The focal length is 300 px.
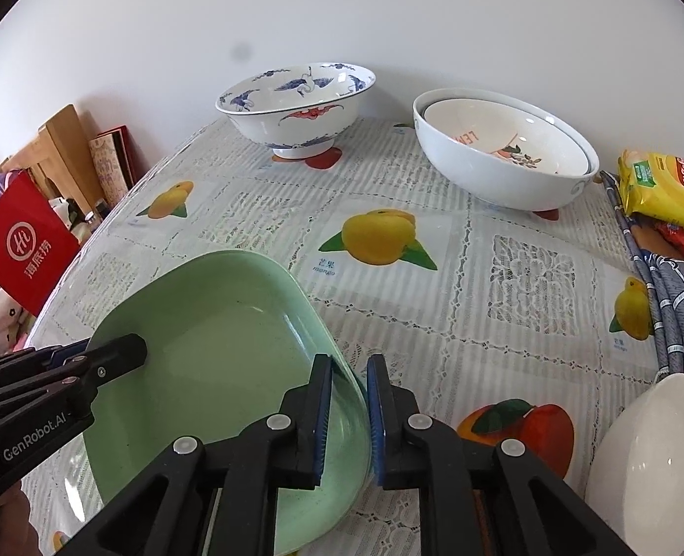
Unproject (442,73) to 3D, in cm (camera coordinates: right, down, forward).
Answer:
(12.7, -26.6, 31.4)

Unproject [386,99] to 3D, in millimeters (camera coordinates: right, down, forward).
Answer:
(60, -247, 366)

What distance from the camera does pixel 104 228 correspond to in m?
0.30

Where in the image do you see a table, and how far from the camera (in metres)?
[530,266], 0.210 metres

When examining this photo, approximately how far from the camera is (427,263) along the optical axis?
0.722 ft

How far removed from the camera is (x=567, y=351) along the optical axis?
166 millimetres

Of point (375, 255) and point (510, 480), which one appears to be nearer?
point (510, 480)

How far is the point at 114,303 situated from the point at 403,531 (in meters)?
0.29

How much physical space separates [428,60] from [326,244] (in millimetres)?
290

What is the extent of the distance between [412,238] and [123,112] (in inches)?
27.92

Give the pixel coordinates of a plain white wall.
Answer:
[343,15]

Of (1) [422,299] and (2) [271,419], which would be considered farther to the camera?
(1) [422,299]

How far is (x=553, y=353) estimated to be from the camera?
16.7 cm

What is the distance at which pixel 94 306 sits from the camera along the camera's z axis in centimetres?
22.3

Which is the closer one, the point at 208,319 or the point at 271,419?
the point at 271,419

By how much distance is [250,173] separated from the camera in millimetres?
316

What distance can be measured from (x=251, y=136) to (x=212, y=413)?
0.26 metres

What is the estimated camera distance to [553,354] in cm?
16.7

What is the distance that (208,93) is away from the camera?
428 millimetres
